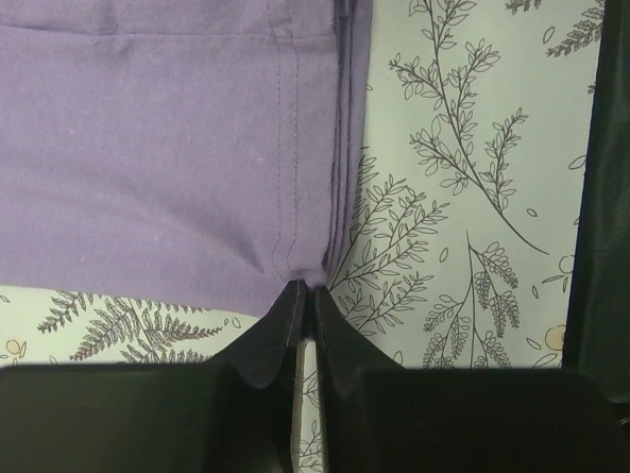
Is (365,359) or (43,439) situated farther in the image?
(365,359)

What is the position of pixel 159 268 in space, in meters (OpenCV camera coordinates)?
(-0.064, 0.013, 0.171)

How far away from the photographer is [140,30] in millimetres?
148

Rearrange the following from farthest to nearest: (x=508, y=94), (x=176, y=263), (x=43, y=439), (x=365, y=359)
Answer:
(x=176, y=263) > (x=508, y=94) > (x=365, y=359) > (x=43, y=439)

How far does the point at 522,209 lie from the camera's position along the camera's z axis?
0.148m

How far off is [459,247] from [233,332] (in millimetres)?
98

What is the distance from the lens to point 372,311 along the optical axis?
165 millimetres

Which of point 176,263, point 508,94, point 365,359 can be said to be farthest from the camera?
point 176,263

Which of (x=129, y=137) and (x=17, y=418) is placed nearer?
(x=17, y=418)

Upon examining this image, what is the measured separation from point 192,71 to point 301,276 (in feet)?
0.277

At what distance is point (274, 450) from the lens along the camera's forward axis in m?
0.060

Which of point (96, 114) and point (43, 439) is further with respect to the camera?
point (96, 114)

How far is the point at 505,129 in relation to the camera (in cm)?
14.3

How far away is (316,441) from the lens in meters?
0.183

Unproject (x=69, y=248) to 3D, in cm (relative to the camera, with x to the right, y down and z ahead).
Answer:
(-10.4, 0.5, 17.4)

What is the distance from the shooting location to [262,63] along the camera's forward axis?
0.144 metres

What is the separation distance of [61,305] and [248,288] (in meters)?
0.090

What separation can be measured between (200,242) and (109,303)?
0.181 ft

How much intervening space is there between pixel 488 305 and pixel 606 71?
88 millimetres

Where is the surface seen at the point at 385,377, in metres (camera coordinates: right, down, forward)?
(0.006, 0.011, 0.033)

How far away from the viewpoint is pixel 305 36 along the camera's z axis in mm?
138

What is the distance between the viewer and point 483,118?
0.143 m

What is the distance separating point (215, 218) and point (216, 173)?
1.7 cm
